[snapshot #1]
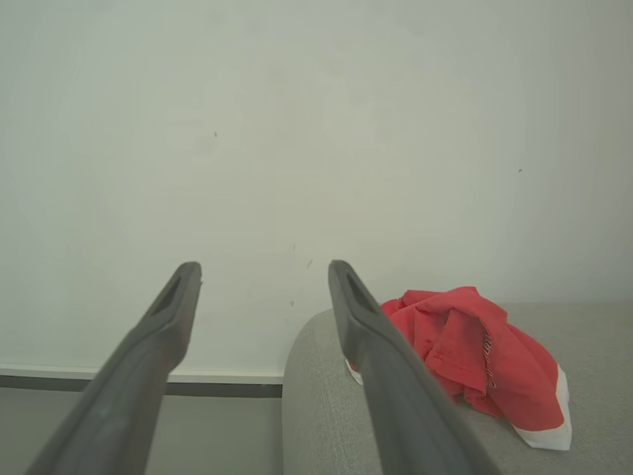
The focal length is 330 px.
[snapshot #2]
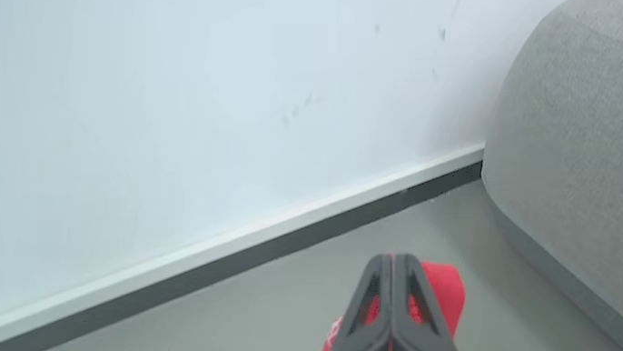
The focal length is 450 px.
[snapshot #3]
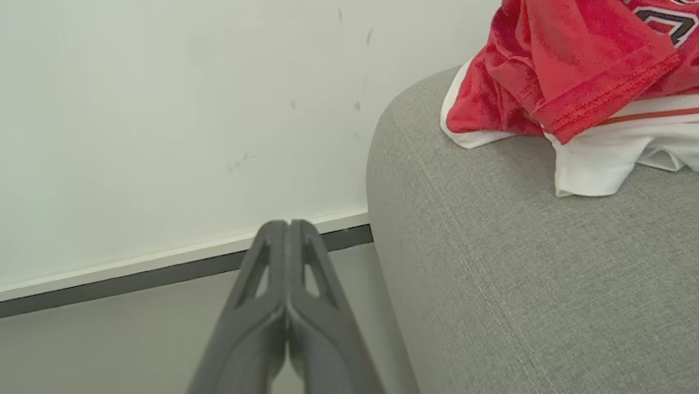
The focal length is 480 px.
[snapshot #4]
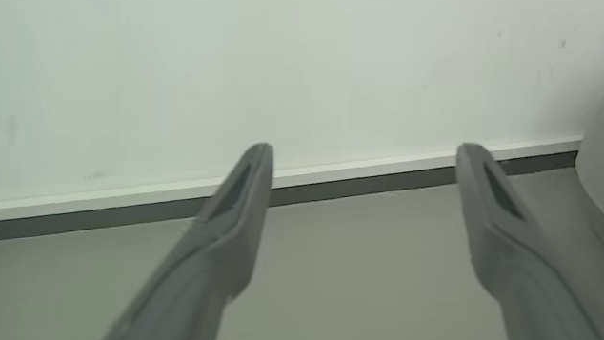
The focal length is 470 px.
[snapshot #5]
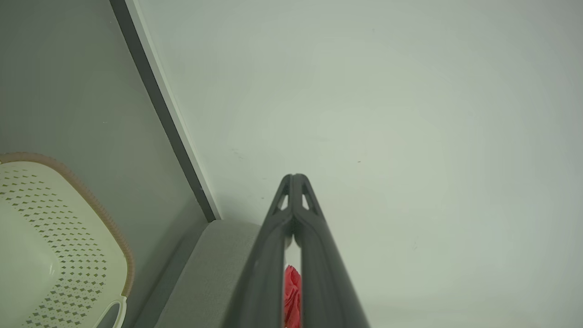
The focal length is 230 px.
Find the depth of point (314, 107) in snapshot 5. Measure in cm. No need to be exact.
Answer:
I'd say 61cm.
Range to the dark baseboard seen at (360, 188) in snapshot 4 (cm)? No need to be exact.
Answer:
75cm.
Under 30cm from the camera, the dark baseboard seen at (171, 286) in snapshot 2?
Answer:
no
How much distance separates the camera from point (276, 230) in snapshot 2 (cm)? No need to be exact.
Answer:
The depth is 57cm.
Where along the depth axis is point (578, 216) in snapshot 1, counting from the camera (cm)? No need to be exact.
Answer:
Roughly 68cm.
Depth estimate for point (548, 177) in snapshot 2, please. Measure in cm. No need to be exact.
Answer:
Depth: 41cm.
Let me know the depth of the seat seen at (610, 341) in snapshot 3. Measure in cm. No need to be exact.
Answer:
Approximately 24cm.
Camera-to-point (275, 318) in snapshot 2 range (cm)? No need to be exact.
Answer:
Point (275, 318) in snapshot 2 sits about 53cm away.
